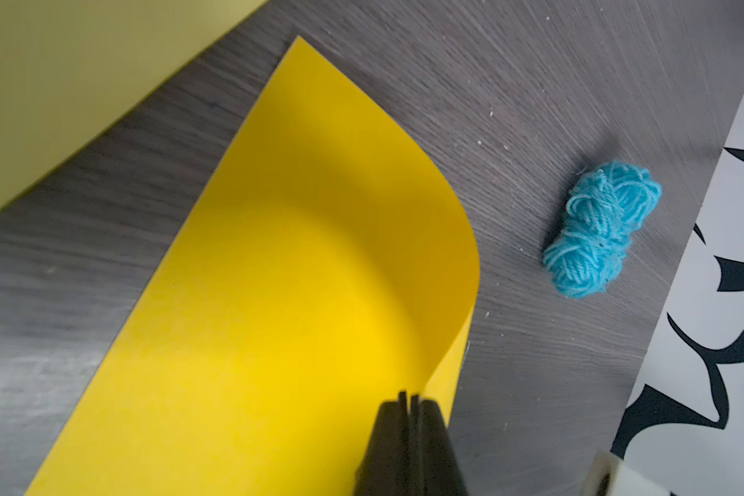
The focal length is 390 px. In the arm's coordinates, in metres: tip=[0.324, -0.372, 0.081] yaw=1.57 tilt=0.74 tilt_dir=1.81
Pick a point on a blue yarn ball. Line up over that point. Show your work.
Blue yarn ball: pixel (603, 233)
Where the gripper would land: (289, 318)
Gap right in the picture ≈ 0.182 m
Gap up in the picture ≈ -0.008 m (measured parallel to the ground, though from here the point appears above the landing spot)
Picture right, in the arm's axes = (cos(yaw), sin(yaw)) = (cos(1.57), sin(1.57)) = (0.001, 1.000)
Picture up, in the arm's axes = (-sin(yaw), cos(yaw)) = (-1.000, 0.001)
Move = gap right · picture right + gap up · picture up = 0.182 · (0.001, 1.000) + (-0.008) · (-1.000, 0.001) = (0.008, 0.182) m
New position = tip + move = (0.324, -0.372) + (0.008, 0.182) = (0.332, -0.190) m
Distance to move = √(0.008² + 0.182²) = 0.182 m
Already lined up (within 0.02 m)? 0.182 ≥ 0.02, so no
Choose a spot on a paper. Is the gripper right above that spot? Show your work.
Paper: pixel (286, 324)
Where the gripper would land: (289, 318)
Gap right in the picture ≈ -0.001 m
Gap up in the picture ≈ -0.002 m
Picture right, in the arm's axes = (cos(yaw), sin(yaw)) = (cos(1.57), sin(1.57)) = (0.001, 1.000)
Picture up, in the arm's axes = (-sin(yaw), cos(yaw)) = (-1.000, 0.001)
Move = gap right · picture right + gap up · picture up = -0.001 · (0.001, 1.000) + (-0.002) · (-1.000, 0.001) = (0.002, -0.001) m
New position = tip + move = (0.324, -0.372) + (0.002, -0.001) = (0.326, -0.373) m
Distance to move = √(0.002² + (-0.001)²) = 0.002 m
Lined up (within 0.02 m)? 0.002 < 0.02, so yes
